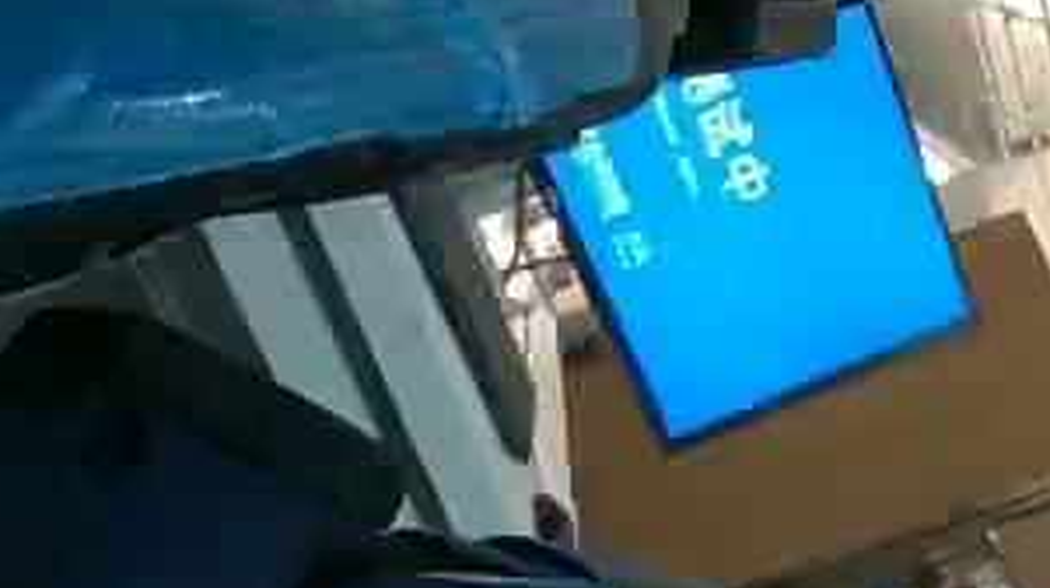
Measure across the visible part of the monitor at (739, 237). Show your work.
Real size ≈ 33.2 cm
Edges: (596, 295), (921, 165)
Size in the image = sqrt((921 - 596)^2 + (295 - 165)^2) = 350 px
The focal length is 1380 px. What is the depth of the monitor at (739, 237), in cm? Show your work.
Depth = focal length * real size / size in the image = 1380 * 33.2 / 350 = 130.9 cm
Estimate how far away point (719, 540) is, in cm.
335.8
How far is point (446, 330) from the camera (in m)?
1.122
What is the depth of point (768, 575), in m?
3.369
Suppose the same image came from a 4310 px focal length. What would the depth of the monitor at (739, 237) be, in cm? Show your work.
Depth = focal length * real size / size in the image = 4310 * 33.2 / 350 = 408.8 cm
